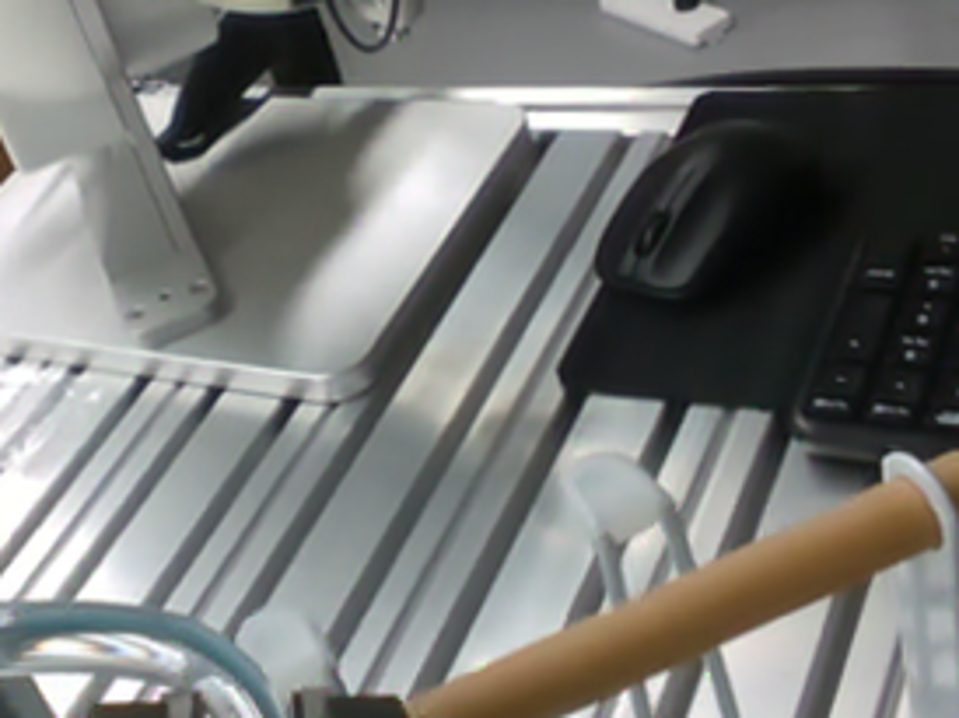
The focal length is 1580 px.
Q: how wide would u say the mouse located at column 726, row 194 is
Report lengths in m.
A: about 0.059 metres
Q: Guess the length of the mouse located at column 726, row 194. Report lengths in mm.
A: about 95 millimetres
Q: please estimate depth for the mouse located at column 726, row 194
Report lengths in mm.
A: about 627 millimetres
